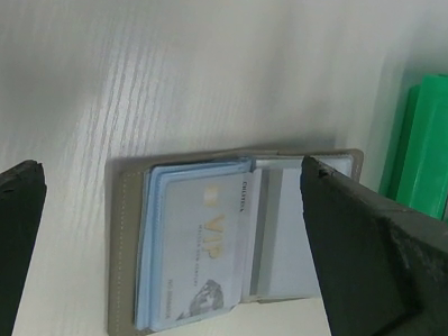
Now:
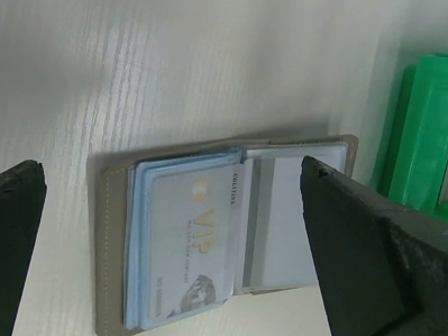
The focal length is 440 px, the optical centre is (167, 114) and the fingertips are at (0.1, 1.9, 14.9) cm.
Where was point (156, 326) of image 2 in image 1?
[165, 328]
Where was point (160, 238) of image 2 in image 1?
[172, 241]
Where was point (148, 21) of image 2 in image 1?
[166, 36]
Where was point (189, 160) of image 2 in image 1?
[201, 166]
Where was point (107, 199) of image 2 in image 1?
[123, 201]
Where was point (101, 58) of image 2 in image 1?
[122, 68]
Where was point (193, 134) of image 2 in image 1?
[205, 143]
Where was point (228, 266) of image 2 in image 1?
[236, 273]
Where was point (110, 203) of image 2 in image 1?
[126, 205]
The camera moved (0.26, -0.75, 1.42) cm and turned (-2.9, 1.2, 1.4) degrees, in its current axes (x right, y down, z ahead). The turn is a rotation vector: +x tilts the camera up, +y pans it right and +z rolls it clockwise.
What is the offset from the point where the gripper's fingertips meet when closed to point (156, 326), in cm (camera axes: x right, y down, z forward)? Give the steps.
Match in image 1: (165, 328)
Lens distortion: small
With the camera's turn undone = (165, 328) rotated by (2.9, -1.2, -1.4) degrees = (161, 301)
Shift in y = 301 - 326 = -25 px
Pixels from centre = 301 - 114 = 187 px
Depth = (focal length × move down - pixels from centre × move ahead) / shift = (440 × (-0.75) - 187 × 1.42) / (-25) = (-330 - 265.54) / (-25) = -595.54 / (-25) = 23.8 cm
Right of the camera = (x - centre x) × depth / focal length = (156 - 167) × 23.8 / 440 = -0.6 cm
Down from the camera = (y - centre y) × depth / focal length = (326 - 114) × 23.8 / 440 = 11.5 cm
From the fingertips = (right, down, depth) - fingertips = (-0.6, 11.5, 23.8) - (0.1, 1.9, 14.9) = (-0.7, 9.6, 8.9) cm
Is that point where the fingertips would close? no
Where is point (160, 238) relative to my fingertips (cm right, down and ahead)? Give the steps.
Match in image 1: (172, 241)
Lens distortion: small
With the camera's turn undone = (172, 241) rotated by (2.9, -1.2, -1.4) degrees = (166, 217)
Shift in y = 217 - 238 = -21 px
Pixels from centre = 217 - 114 = 103 px
Depth = (focal length × move down - pixels from centre × move ahead) / shift = (440 × (-0.75) - 103 × 1.42) / (-21) = (-330 - 146.26) / (-21) = -476.26 / (-21) = 22.7 cm
Right of the camera = (x - centre x) × depth / focal length = (160 - 167) × 22.7 / 440 = -0.4 cm
Down from the camera = (y - centre y) × depth / focal length = (238 - 114) × 22.7 / 440 = 6.4 cm
From the fingertips = (right, down, depth) - fingertips = (-0.4, 6.4, 22.7) - (0.1, 1.9, 14.9) = (-0.5, 4.5, 7.8) cm
Is that point where the fingertips would close? no
